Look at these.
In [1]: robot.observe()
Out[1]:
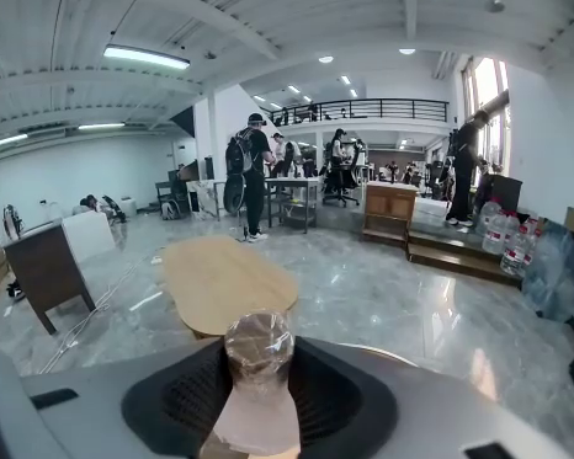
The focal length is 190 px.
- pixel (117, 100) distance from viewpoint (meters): 2.8
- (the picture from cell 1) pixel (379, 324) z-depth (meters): 1.1
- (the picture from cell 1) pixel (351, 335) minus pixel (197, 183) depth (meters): -2.6
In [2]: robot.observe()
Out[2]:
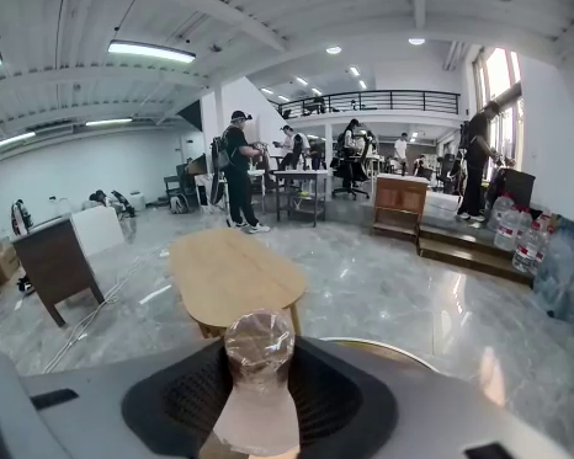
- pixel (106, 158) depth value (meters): 4.0
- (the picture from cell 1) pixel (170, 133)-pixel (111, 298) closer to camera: pixel (111, 298)
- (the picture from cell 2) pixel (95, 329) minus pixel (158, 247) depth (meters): -1.4
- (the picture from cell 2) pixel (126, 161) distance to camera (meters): 4.5
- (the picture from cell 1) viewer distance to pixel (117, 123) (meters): 3.5
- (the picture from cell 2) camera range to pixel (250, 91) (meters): 4.3
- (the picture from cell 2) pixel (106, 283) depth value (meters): 1.3
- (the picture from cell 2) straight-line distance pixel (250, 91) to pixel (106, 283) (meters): 5.2
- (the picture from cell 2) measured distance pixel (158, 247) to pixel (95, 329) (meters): 1.5
